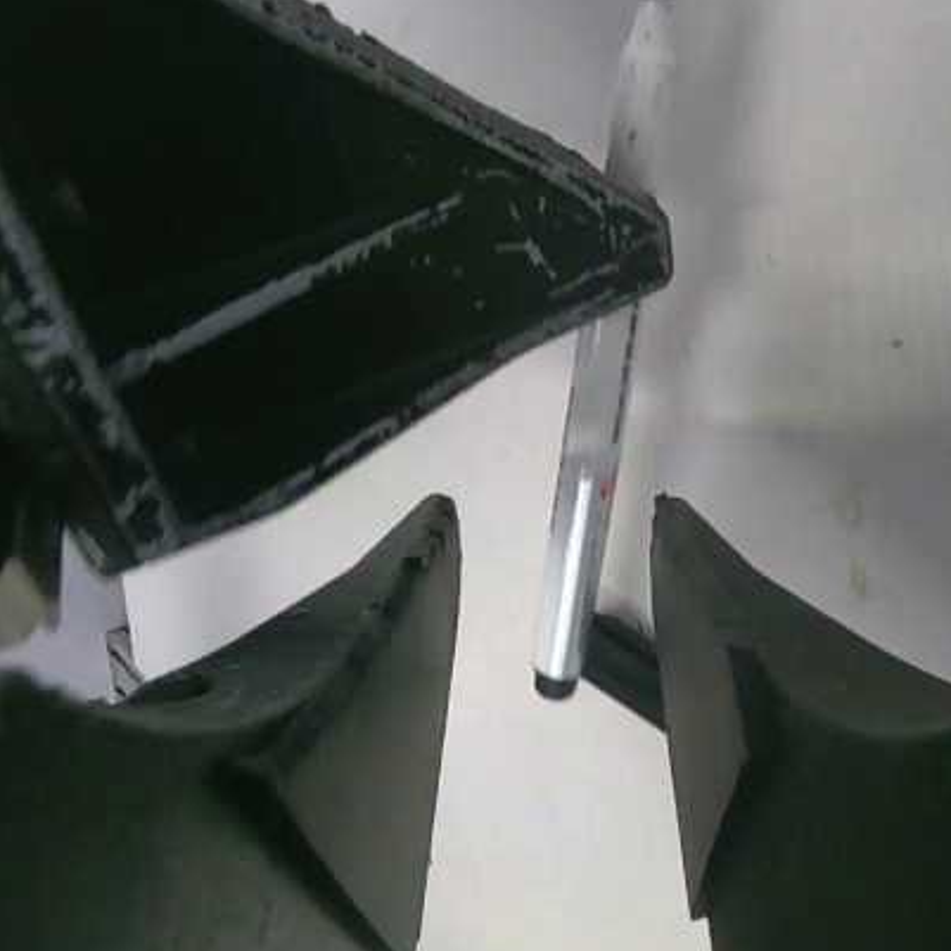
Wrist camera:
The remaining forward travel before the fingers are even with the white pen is 0.9 in.
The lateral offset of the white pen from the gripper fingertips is 0.3 in to the right.
